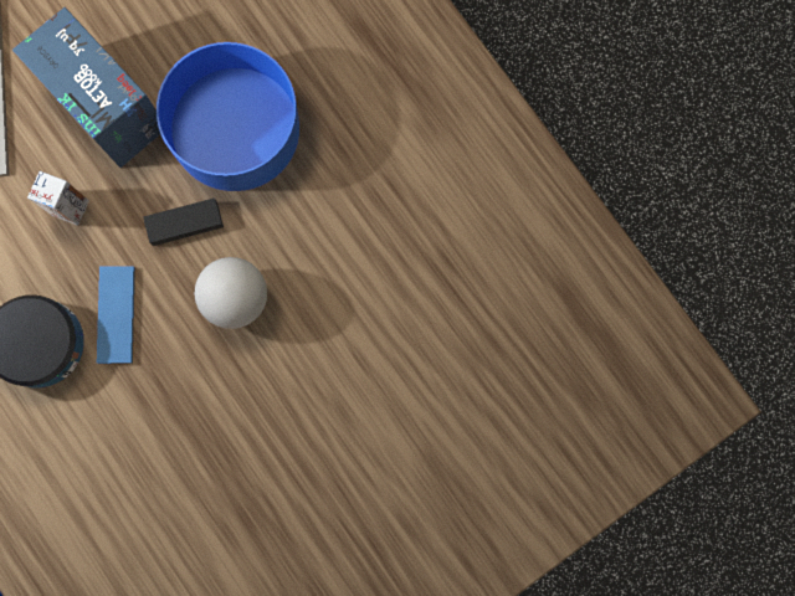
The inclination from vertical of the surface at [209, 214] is 90°.
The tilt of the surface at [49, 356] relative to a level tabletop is 0°.
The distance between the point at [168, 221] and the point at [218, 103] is 13.1 centimeters.
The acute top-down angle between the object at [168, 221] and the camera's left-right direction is 16°.
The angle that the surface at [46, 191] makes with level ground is 0°.
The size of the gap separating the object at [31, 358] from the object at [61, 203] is 7.7 centimeters.
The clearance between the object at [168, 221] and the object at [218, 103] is 1.2 centimeters.
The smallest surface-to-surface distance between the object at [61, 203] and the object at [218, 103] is 9.4 centimeters.
